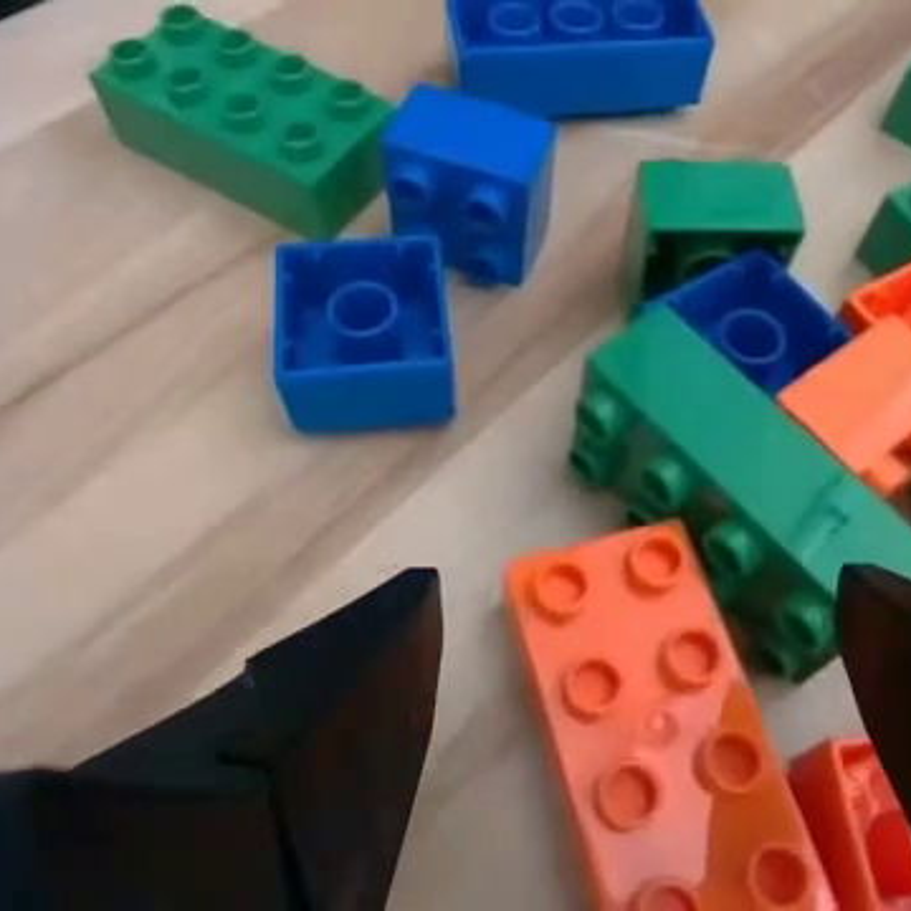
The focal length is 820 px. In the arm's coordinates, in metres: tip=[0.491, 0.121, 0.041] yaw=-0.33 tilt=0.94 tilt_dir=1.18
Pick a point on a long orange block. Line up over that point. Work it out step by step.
Long orange block: pixel (651, 709)
Going straight down, the gripper lands at: (623, 648)
Offset right in the picture ≈ 0.003 m
Offset up in the picture ≈ -0.009 m
Picture right, in the arm's axes = (cos(yaw), sin(yaw)) = (cos(-0.33), sin(-0.33)) = (0.946, -0.324)
Picture up, in the arm's axes = (-sin(yaw), cos(yaw)) = (0.324, 0.946)
Move = offset right × picture right + offset up × picture up = 0.003 × (0.946, -0.324) + (-0.009) × (0.324, 0.946) = (0.000, -0.009) m
New position = tip + move = (0.491, 0.121) + (0.000, -0.009) = (0.491, 0.112) m
Length of the move = √(0.000² + (-0.009)²) = 0.009 m
Lined up before moving (within 0.02 m)? 0.009 < 0.02, so yes
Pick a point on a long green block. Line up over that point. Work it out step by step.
Long green block: pixel (747, 507)
Going straight down, the gripper lands at: (623, 648)
Offset right in the picture ≈ 0.018 m
Offset up in the picture ≈ 0.020 m
Picture right, in the arm's axes = (cos(yaw), sin(yaw)) = (cos(-0.33), sin(-0.33)) = (0.946, -0.324)
Picture up, in the arm's axes = (-sin(yaw), cos(yaw)) = (0.324, 0.946)
Move = offset right × picture right + offset up × picture up = 0.018 × (0.946, -0.324) + 0.020 × (0.324, 0.946) = (0.024, 0.013) m
New position = tip + move = (0.491, 0.121) + (0.024, 0.013) = (0.515, 0.134) m
Length of the move = √(0.024² + 0.013²) = 0.027 m
Lined up before moving (within 0.02 m)? 0.027 ≥ 0.02, so no
